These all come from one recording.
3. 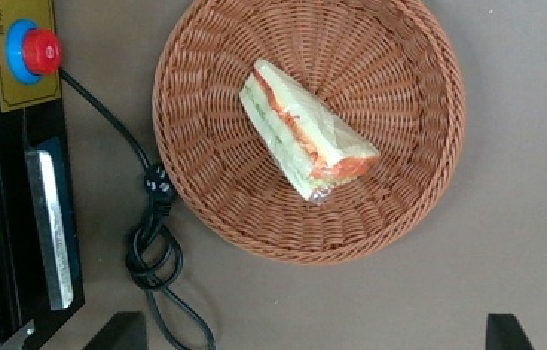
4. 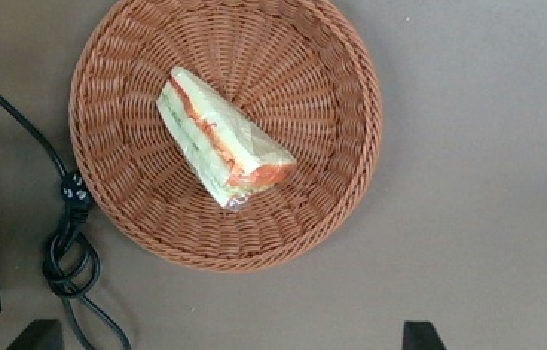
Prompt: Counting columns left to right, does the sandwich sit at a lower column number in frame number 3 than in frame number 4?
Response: no

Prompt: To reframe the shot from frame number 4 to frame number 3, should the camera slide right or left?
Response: left

